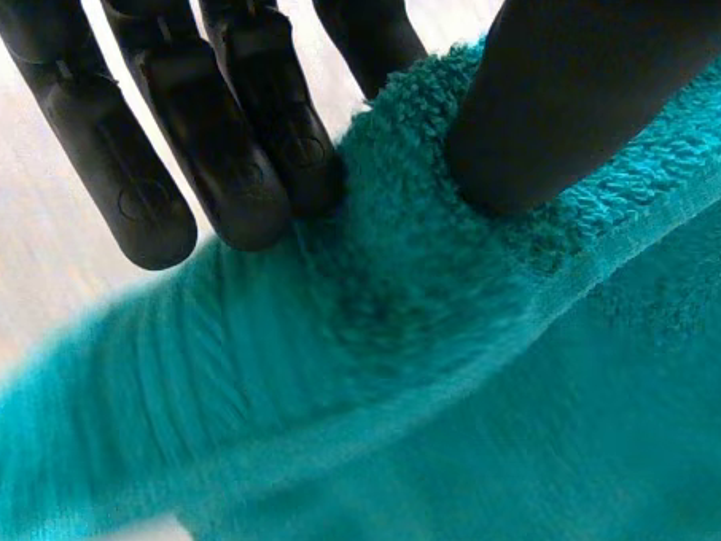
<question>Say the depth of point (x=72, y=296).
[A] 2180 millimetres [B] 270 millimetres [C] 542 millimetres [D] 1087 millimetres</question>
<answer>C</answer>
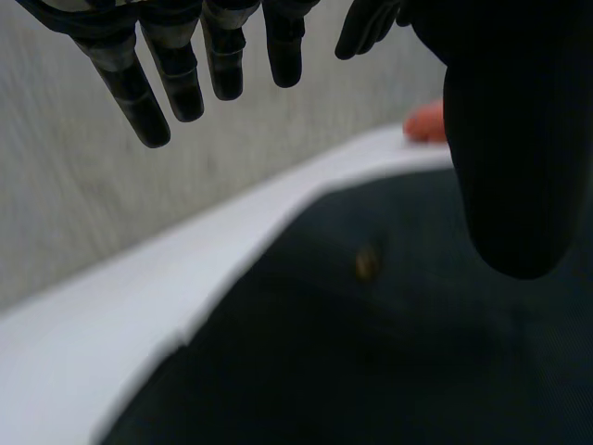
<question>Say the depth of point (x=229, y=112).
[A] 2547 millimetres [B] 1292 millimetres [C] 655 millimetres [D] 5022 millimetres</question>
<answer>C</answer>
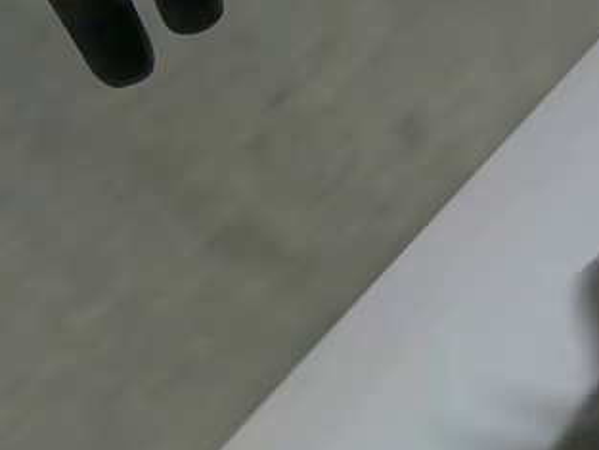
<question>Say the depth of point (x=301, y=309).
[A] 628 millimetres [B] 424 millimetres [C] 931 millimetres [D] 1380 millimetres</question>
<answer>A</answer>
